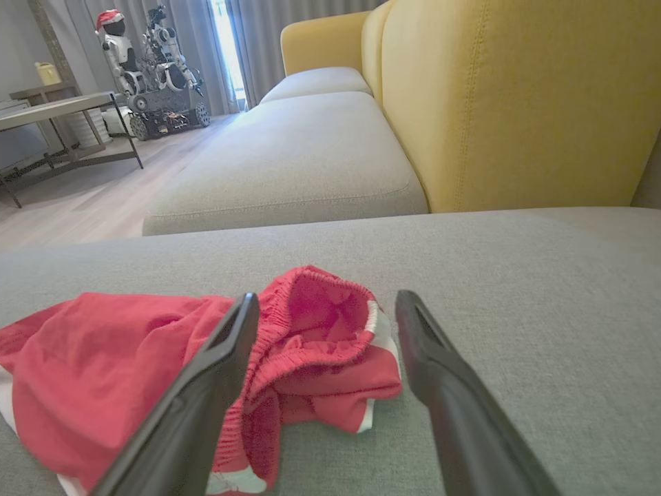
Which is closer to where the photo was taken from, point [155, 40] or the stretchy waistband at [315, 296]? The stretchy waistband at [315, 296] is closer to the camera.
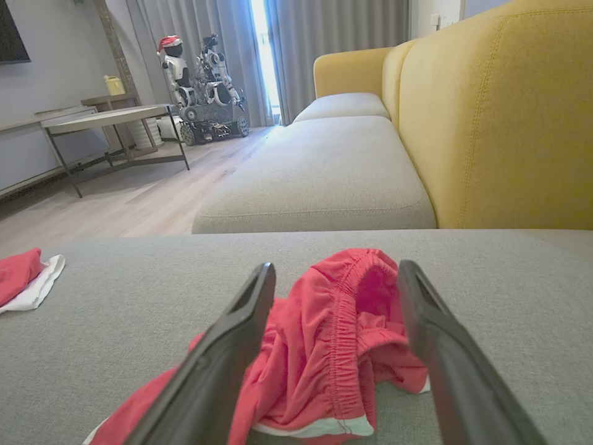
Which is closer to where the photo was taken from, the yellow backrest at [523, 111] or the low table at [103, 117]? The yellow backrest is closer to the camera.
